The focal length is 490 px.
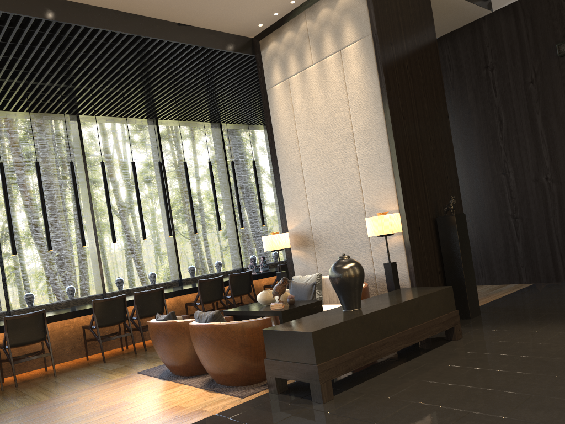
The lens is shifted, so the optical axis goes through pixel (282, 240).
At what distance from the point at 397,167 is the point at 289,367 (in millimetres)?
2781

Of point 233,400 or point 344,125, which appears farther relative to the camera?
point 344,125

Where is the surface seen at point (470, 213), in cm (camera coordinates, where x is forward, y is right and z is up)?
(808, 311, 45)

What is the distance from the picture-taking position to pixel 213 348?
4.17 m

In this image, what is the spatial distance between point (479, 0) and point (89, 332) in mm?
7487

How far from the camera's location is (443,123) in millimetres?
6180

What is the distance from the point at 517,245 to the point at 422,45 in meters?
3.47

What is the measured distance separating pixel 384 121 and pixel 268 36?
239 centimetres

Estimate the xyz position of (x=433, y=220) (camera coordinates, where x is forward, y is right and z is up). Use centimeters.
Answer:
(580, 180, 24)

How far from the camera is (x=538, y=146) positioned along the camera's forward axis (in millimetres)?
7166

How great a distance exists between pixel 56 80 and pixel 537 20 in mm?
6902

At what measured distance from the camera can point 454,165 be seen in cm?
624

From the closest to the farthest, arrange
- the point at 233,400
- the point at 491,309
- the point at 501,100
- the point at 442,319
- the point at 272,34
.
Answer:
1. the point at 233,400
2. the point at 442,319
3. the point at 491,309
4. the point at 272,34
5. the point at 501,100

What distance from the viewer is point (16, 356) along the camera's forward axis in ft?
20.1

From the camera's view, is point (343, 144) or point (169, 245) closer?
point (343, 144)

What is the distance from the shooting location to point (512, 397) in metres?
3.07

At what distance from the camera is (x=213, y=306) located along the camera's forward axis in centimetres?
811

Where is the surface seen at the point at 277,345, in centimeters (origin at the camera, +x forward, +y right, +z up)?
(381, -4, -81)

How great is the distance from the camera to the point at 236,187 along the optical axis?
911 centimetres

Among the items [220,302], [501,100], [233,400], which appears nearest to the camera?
[233,400]

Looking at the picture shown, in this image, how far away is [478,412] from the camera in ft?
9.58

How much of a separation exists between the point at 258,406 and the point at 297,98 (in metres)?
4.30

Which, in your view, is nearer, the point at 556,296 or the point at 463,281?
the point at 463,281
